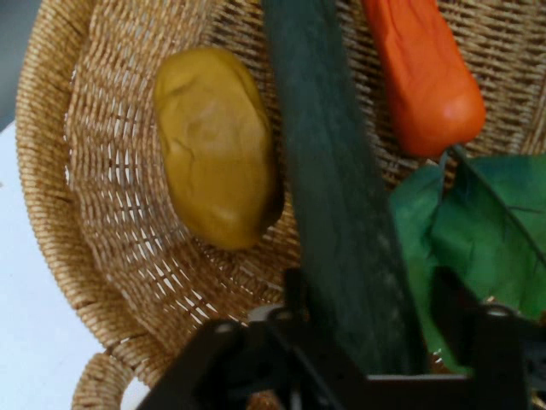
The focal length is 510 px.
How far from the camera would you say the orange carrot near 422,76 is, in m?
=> 0.229
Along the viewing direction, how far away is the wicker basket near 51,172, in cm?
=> 23.5
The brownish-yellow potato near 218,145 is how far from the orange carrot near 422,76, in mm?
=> 95
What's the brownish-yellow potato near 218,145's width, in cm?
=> 4.9
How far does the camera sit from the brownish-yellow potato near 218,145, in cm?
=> 22.2
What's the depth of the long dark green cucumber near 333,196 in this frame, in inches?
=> 6.6
